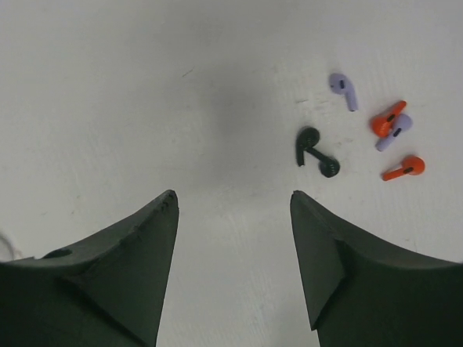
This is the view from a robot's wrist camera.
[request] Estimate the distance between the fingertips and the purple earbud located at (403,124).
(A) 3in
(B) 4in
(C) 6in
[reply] (C) 6in
